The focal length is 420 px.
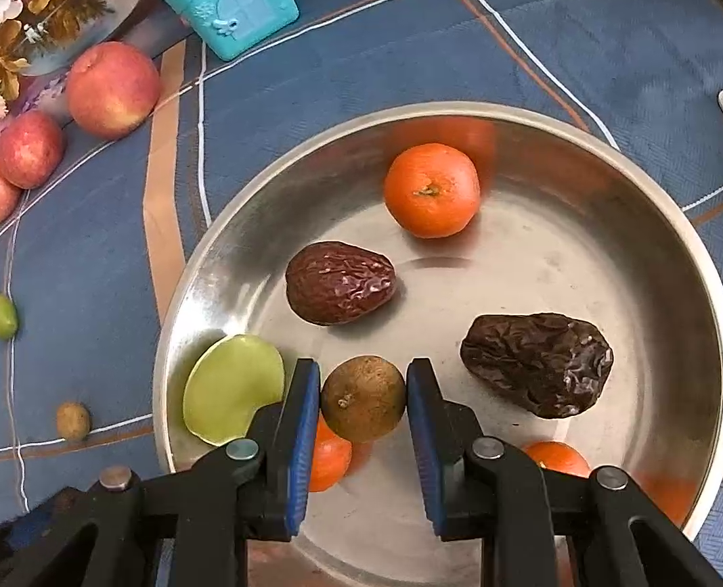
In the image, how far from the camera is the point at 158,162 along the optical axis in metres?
0.244

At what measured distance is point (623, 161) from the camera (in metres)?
0.132

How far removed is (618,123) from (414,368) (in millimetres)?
164

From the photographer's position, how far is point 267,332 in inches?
7.52

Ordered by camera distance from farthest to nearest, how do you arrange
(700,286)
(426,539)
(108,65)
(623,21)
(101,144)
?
(101,144) > (108,65) > (623,21) > (426,539) > (700,286)

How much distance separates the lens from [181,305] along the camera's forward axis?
0.174m

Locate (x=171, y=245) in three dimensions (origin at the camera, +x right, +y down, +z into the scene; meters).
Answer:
(-0.109, -0.026, 0.220)

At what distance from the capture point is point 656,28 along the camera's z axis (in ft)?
0.567

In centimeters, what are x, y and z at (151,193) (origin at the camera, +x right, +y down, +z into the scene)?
(-13.4, -6.2, 23.6)

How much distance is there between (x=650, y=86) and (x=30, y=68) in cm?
50.0

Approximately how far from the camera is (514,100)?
0.610 feet

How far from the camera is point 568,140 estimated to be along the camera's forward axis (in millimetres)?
143

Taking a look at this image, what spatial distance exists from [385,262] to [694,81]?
21.2 centimetres

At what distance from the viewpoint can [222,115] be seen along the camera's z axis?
23.8 cm

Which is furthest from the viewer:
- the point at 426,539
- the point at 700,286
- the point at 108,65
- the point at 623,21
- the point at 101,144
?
the point at 101,144

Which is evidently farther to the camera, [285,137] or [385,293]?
[285,137]

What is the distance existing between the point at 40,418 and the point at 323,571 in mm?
233

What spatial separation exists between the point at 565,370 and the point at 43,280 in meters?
0.347

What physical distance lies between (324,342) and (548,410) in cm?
9.9

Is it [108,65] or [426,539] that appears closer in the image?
[426,539]

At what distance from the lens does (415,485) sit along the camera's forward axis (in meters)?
0.157

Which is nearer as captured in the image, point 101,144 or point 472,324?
point 472,324

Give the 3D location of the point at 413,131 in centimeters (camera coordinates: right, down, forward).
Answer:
(2.3, -7.0, 16.9)
